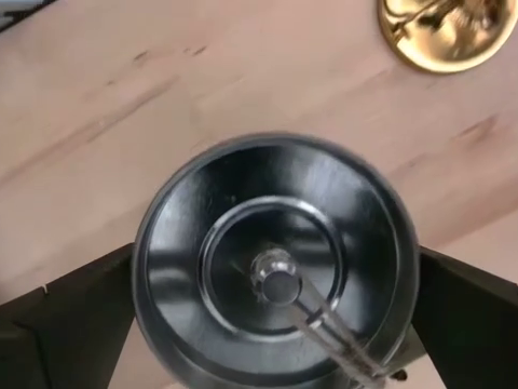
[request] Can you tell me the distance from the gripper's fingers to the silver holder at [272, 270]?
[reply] 26 millimetres
